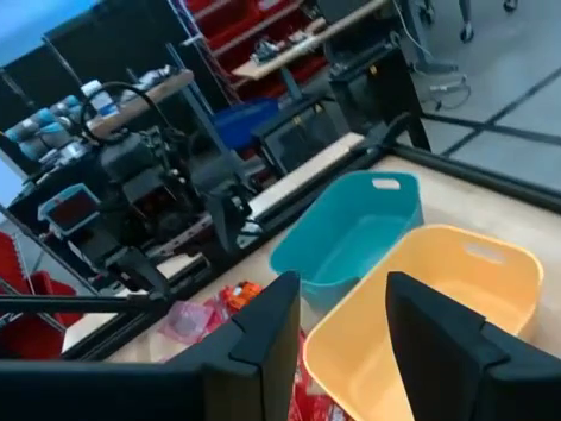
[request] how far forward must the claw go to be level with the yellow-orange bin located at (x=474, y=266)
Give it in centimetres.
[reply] 26.1
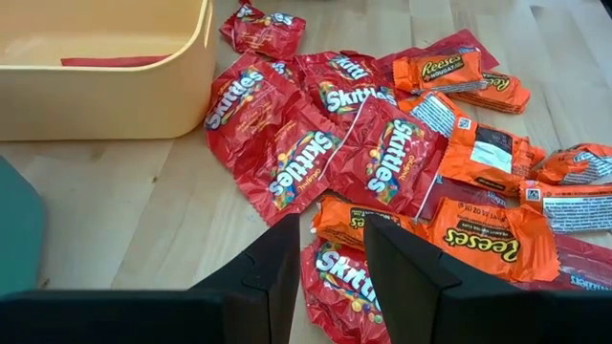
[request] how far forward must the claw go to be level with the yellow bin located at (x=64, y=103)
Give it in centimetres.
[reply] 8.9
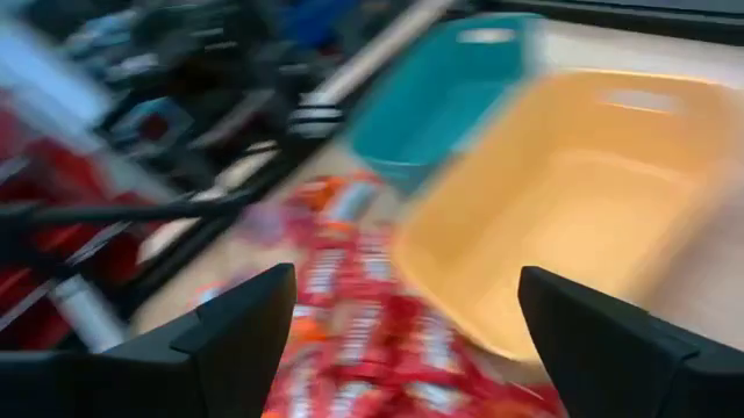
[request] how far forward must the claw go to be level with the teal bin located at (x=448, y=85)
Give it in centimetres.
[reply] 40.2
